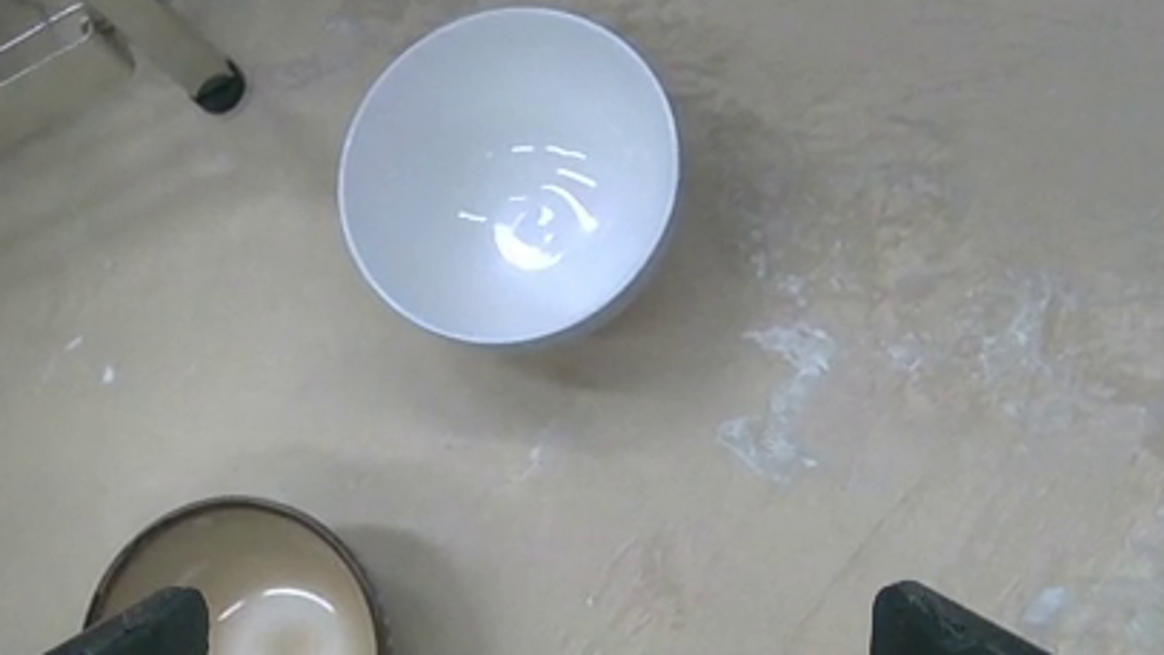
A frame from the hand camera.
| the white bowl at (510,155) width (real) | 11.4 cm |
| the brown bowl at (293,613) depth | 43.6 cm |
